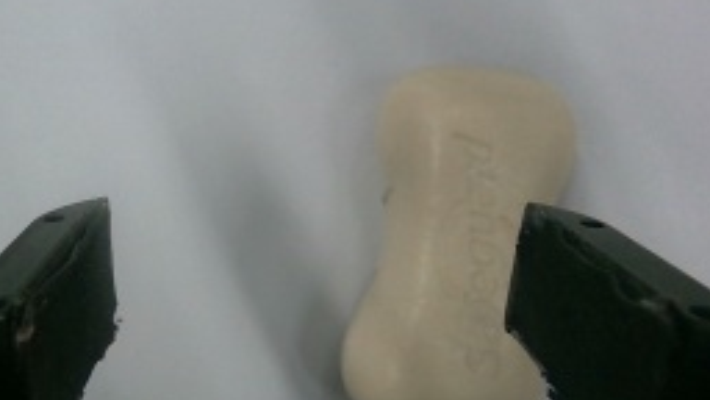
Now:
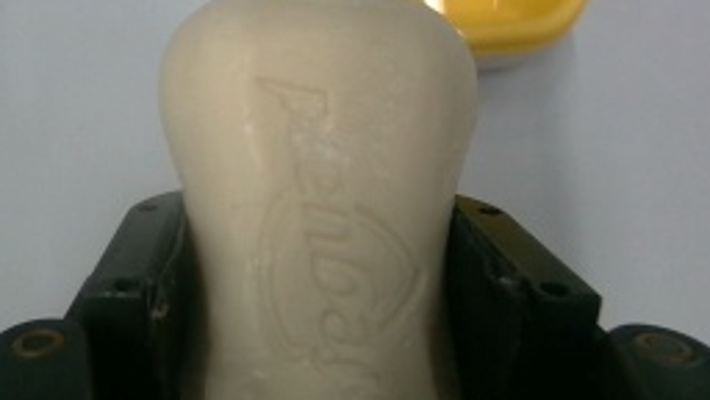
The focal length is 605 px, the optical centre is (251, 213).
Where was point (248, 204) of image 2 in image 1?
moved
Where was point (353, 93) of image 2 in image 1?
moved
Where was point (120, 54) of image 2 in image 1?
out of view
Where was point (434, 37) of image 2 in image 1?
moved
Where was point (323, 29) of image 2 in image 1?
moved
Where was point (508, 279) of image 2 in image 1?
on the gripper
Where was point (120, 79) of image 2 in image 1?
out of view
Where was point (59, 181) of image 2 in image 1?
[88, 0]
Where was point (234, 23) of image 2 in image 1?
moved
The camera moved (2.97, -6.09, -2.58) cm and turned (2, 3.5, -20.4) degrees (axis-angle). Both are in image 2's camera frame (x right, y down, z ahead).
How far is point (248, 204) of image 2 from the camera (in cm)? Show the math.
In image 1: it moved, so can't triangulate
Depth by eye ≈ 7.4 cm
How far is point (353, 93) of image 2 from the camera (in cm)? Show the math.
In image 1: it moved, so can't triangulate
Depth by eye ≈ 7.4 cm
